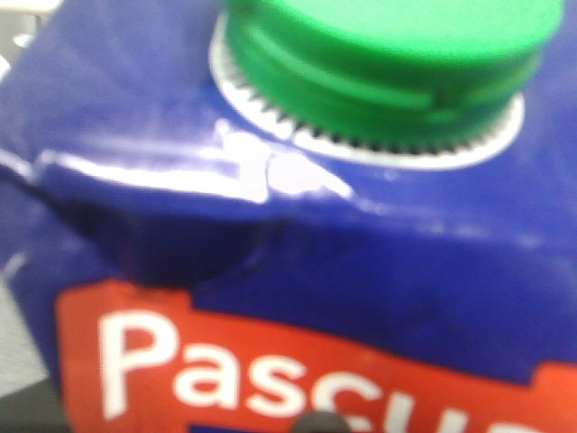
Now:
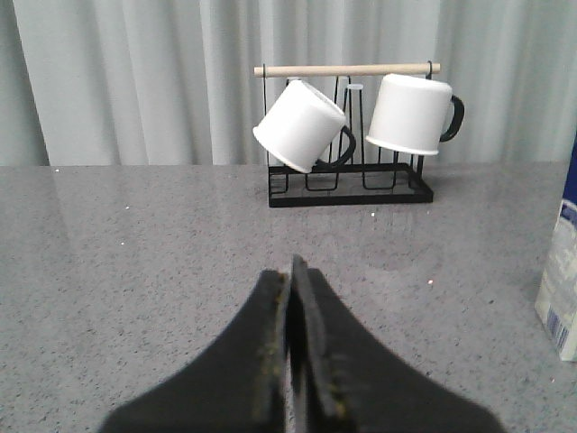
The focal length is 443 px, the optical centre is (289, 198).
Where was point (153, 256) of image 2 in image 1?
out of view
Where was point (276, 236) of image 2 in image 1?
out of view
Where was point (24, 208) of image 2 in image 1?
out of view
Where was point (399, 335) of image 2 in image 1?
out of view
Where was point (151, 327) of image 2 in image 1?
out of view
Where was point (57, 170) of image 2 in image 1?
out of view
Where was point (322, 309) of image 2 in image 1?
on the gripper
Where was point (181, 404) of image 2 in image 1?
on the gripper
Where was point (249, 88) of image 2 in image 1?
out of view
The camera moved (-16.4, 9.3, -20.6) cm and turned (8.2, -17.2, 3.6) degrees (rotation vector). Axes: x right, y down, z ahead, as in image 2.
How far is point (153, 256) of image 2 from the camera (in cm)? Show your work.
In image 1: out of view, so can't triangulate
Depth by eye ≈ 49.8 cm
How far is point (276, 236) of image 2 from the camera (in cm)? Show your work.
In image 1: out of view, so can't triangulate
Depth by eye ≈ 53.4 cm
